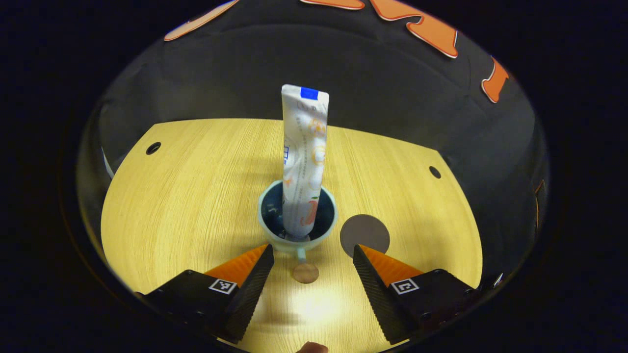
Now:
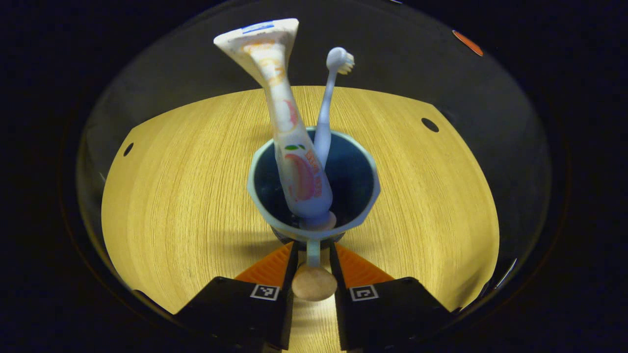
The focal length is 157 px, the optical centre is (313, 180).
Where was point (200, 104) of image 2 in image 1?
hidden
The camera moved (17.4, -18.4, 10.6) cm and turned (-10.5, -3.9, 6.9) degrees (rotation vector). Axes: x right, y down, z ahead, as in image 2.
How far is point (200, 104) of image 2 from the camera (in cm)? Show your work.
In image 1: hidden, so can't triangulate
Depth: about 34.9 cm
